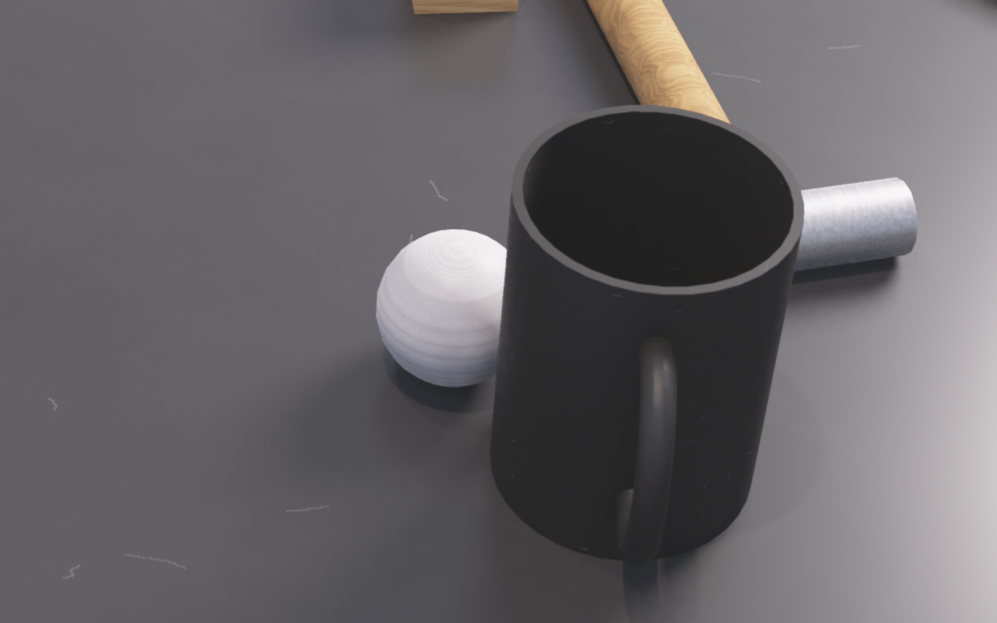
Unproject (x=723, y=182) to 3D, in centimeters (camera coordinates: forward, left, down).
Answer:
(66.1, -6.6, -3.8)

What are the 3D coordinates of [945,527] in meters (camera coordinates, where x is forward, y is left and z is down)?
(0.686, -0.137, 0.066)

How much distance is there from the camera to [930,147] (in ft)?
2.704

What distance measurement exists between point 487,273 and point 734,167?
0.085m

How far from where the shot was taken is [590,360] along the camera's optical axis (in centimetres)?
61.7

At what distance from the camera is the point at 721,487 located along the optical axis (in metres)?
0.660

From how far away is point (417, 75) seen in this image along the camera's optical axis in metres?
0.838

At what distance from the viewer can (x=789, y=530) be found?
68.1cm

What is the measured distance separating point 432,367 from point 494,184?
0.391 ft

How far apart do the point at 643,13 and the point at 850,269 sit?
13.2 centimetres

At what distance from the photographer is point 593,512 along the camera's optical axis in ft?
2.153

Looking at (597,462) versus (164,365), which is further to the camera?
(164,365)

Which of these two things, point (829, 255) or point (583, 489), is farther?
point (829, 255)

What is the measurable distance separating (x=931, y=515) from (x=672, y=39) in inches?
8.69

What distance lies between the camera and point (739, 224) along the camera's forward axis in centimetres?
66.5

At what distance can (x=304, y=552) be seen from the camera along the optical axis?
66.4 cm
